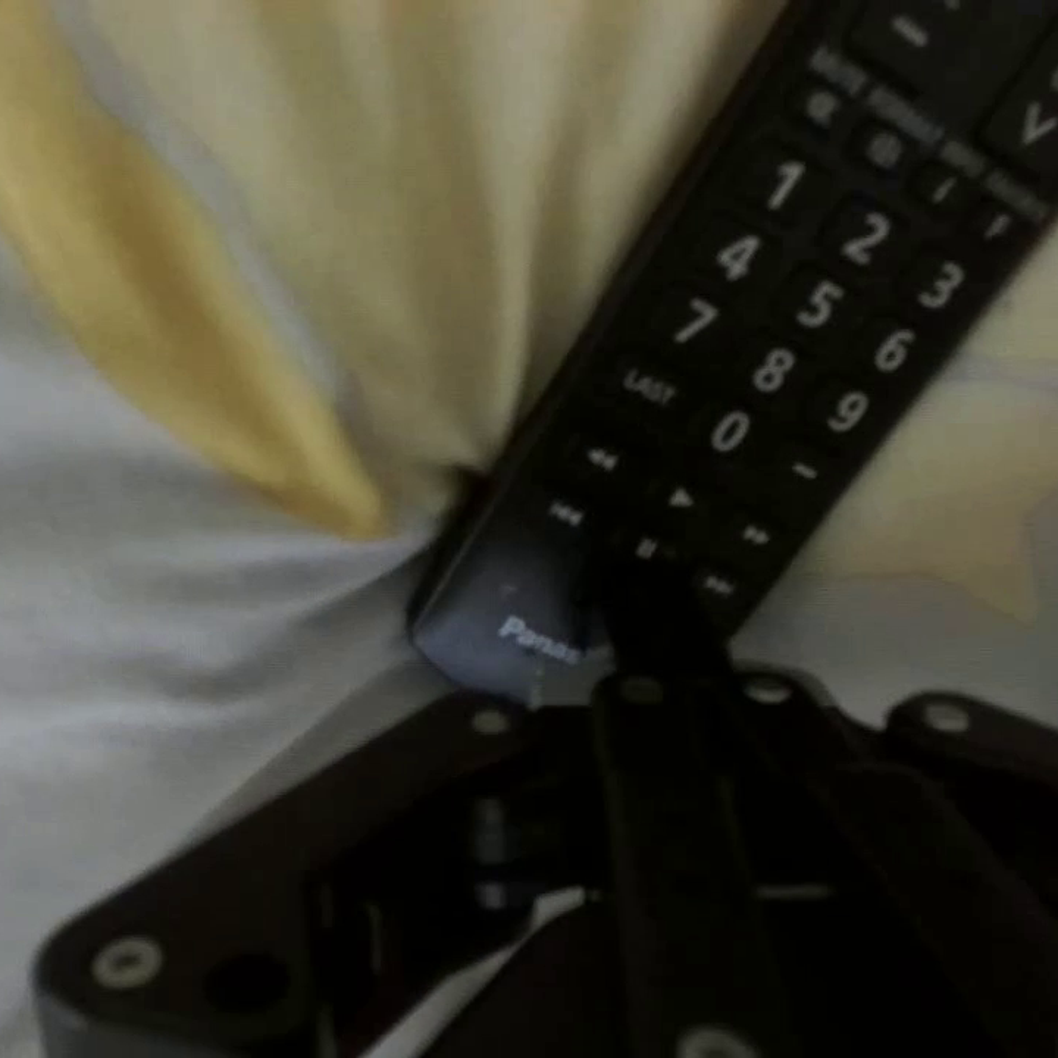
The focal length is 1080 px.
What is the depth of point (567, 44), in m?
0.132
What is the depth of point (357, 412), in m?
0.140
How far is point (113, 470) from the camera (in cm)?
14.0
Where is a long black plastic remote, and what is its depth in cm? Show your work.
Location: (920, 122)
Edge pixels: (662, 207), (913, 400)
Size in pixels = √((913 - 662)² + (400 - 207)²) = 317 px
Real size ≈ 4.2 cm
Distance = focal length · real size / size in pixels = 1080 · 4.2 / 317 = 14.3 cm
